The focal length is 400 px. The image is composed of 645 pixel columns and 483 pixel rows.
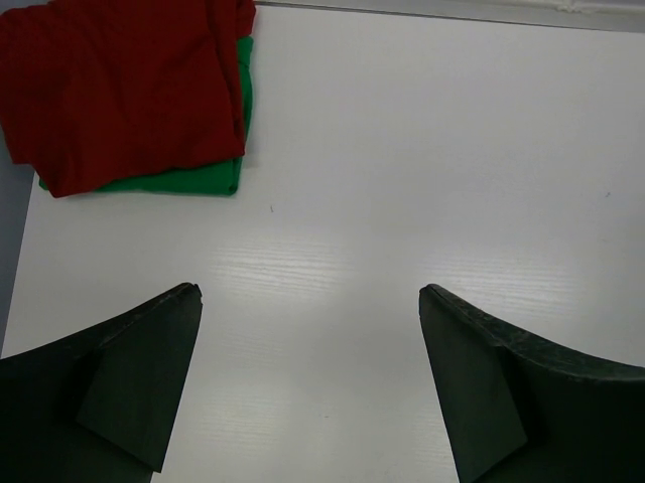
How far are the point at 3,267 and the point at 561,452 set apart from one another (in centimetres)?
56.4

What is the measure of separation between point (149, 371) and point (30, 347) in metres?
0.43

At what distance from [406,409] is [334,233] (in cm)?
19.8

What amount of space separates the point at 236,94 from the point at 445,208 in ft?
0.83

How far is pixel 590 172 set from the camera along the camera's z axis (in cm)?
42.5

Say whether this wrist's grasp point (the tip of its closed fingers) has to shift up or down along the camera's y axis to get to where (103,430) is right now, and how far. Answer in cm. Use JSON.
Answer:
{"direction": "down", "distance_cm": 2.4}

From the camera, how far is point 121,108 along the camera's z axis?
0.38 metres

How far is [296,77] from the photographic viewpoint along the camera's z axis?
1.480ft

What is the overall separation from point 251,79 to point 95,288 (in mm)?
293

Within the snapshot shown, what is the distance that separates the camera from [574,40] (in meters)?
0.44

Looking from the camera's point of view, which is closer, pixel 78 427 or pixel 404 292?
pixel 78 427

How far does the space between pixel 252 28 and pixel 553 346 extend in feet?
1.59

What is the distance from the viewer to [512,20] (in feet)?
1.47

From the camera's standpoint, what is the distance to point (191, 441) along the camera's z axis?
1.340ft

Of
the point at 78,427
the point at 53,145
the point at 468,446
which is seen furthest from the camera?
the point at 53,145

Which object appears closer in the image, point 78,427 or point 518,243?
point 78,427

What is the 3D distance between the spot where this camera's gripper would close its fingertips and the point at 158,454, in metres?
0.07

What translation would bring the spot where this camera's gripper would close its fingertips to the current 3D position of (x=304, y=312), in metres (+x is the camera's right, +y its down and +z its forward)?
(-0.016, 0.053, 0.271)

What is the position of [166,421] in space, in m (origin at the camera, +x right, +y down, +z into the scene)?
(-0.048, 0.053, 0.118)

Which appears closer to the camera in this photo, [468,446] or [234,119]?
[468,446]

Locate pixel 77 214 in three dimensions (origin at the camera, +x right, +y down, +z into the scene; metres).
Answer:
(-0.281, -0.037, 0.442)

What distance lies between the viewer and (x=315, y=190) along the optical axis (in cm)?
43.5

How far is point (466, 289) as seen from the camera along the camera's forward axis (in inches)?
16.39

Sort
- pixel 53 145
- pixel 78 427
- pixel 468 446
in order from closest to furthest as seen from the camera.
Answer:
1. pixel 78 427
2. pixel 468 446
3. pixel 53 145

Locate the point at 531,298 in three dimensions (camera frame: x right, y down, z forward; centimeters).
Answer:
(21.7, 5.4, 41.3)

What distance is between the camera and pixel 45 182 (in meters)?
0.41

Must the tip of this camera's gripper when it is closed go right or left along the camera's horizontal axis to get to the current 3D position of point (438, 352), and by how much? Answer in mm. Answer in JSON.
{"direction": "right", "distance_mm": 42}
